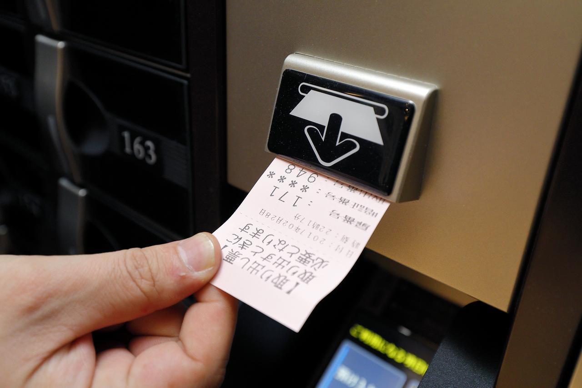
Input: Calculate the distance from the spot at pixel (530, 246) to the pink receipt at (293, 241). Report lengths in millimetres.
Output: It comes to 101 millimetres.
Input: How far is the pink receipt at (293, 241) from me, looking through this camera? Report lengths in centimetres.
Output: The depth is 32.8 centimetres.
